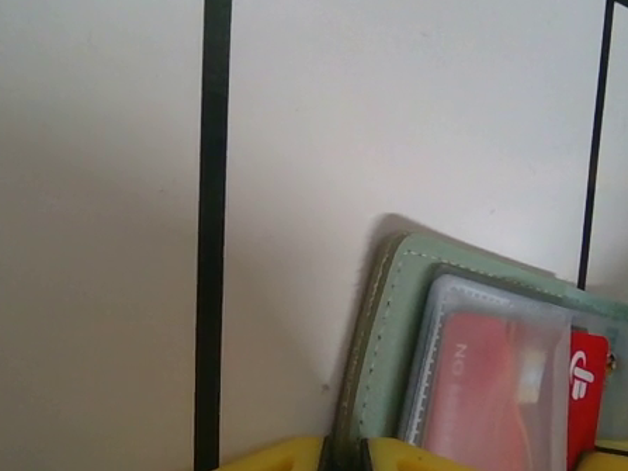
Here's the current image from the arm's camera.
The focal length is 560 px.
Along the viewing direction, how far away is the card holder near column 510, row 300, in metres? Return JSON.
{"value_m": 0.108}
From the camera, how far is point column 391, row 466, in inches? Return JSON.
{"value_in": 3.0}
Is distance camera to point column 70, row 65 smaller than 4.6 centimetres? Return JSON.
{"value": false}
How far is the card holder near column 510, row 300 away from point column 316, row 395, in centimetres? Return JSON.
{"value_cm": 4.4}
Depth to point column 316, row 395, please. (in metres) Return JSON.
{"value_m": 0.092}
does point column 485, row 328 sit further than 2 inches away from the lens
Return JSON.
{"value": true}
